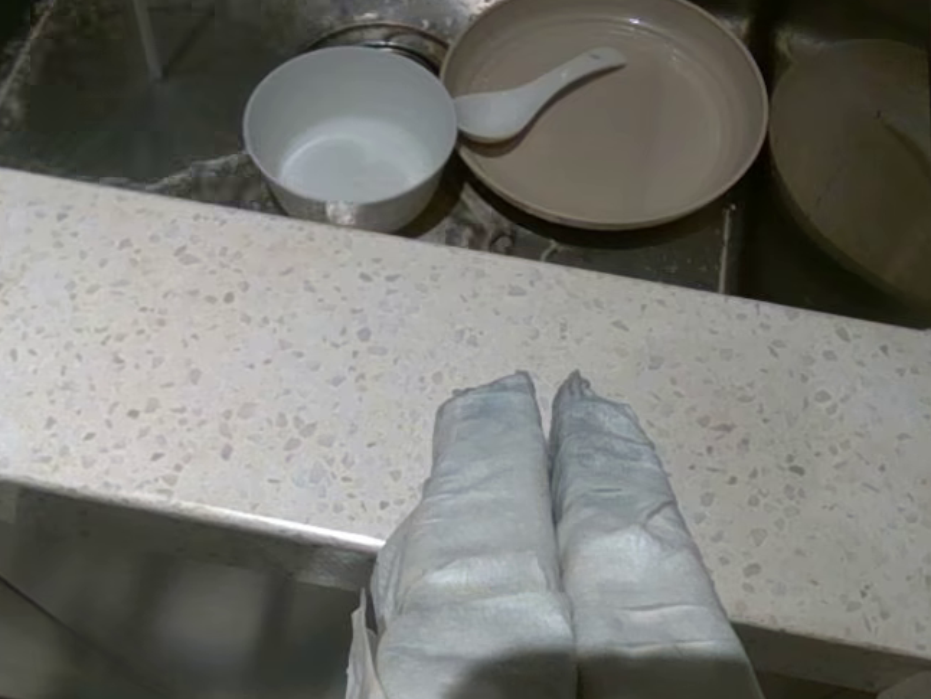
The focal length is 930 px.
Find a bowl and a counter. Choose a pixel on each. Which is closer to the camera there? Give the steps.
Bowl: at (348, 136), depth ~ 57.1 cm
Counter: at (100, 323), depth ~ 27.3 cm
Comparison: 27.3 < 57.1
Closer to the camera: counter
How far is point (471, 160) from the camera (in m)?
0.56
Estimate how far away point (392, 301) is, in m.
0.28
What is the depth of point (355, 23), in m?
0.64
